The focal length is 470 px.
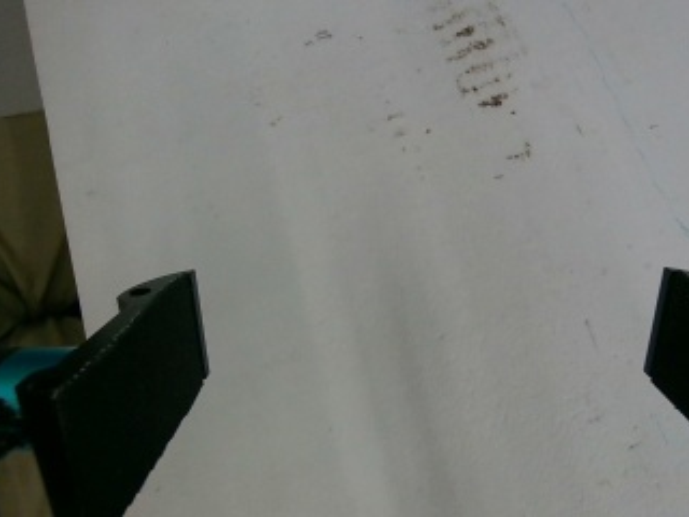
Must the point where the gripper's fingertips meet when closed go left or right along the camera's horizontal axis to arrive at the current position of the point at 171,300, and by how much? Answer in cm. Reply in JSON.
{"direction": "left", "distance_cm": 4.8}

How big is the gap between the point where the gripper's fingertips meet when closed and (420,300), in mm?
121

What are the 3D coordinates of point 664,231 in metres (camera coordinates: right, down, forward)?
(0.162, -0.014, 0.226)

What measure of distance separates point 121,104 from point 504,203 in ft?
0.716

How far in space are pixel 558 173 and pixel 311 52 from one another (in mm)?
152

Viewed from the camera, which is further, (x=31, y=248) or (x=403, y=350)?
(x=31, y=248)

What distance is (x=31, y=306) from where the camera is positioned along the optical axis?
42.5 cm

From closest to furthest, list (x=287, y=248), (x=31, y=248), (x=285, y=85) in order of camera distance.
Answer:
(x=287, y=248) < (x=285, y=85) < (x=31, y=248)

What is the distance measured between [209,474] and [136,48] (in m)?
0.236

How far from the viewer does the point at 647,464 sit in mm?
204

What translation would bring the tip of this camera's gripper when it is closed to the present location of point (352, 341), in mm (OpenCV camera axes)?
(-12, 34, 117)

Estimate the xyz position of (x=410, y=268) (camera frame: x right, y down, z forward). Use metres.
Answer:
(0.033, 0.005, 0.234)

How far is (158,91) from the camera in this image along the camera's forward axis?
269mm

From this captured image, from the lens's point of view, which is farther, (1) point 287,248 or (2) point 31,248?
(2) point 31,248

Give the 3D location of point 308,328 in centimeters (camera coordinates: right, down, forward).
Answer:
(-1.7, 3.4, 23.2)

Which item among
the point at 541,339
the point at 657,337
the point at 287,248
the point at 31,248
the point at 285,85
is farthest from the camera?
the point at 31,248

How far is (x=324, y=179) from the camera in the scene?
248mm

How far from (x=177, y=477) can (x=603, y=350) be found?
0.211 meters

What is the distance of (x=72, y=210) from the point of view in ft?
0.849

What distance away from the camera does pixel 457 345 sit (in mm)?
224

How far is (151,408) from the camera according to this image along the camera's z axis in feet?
0.263

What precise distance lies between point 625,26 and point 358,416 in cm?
25.6

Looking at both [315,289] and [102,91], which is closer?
[315,289]

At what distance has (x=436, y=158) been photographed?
0.245 meters

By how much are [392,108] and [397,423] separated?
0.163 meters

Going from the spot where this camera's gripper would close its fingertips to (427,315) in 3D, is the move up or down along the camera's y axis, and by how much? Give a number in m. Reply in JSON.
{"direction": "down", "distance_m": 0.022}

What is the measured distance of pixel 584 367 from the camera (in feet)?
0.707
